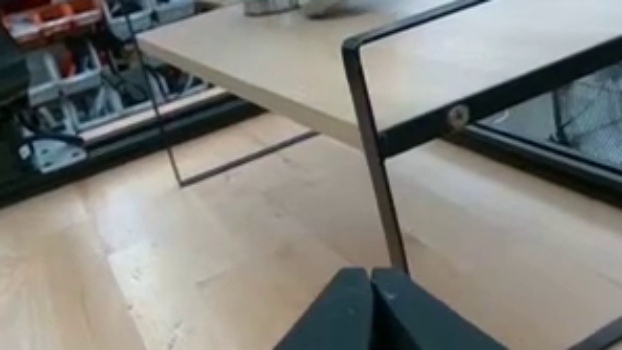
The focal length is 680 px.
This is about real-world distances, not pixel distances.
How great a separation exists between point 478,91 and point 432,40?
9.2 cm

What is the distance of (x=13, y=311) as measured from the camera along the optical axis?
19.40 inches

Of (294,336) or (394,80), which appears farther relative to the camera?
(394,80)

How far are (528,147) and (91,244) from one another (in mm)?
370

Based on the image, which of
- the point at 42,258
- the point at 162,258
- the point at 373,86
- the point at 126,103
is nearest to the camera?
the point at 373,86

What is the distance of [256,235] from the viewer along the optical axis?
1.705 feet

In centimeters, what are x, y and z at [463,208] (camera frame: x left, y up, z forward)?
(-11.0, -2.4, 48.7)

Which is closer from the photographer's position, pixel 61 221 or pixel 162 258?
pixel 162 258

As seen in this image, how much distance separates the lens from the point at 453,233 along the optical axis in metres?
0.46

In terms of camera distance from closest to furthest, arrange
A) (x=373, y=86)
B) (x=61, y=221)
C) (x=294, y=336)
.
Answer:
(x=294, y=336), (x=373, y=86), (x=61, y=221)

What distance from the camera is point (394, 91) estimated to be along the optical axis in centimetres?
28.4

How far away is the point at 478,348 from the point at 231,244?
45.2cm

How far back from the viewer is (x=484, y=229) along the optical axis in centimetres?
45.7

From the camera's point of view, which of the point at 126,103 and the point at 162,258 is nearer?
the point at 162,258

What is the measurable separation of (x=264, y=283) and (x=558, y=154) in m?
0.24

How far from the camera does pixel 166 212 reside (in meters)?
0.60

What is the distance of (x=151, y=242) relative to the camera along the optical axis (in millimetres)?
553

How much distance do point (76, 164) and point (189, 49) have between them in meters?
0.31

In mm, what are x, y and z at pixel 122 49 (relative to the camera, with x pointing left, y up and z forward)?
(675, 449, 2397)

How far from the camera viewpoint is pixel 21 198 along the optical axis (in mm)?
714

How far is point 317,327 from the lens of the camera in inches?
3.18

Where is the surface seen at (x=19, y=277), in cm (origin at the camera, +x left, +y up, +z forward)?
(23.8, -8.4, 54.5)

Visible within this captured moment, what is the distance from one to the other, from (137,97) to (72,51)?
275mm
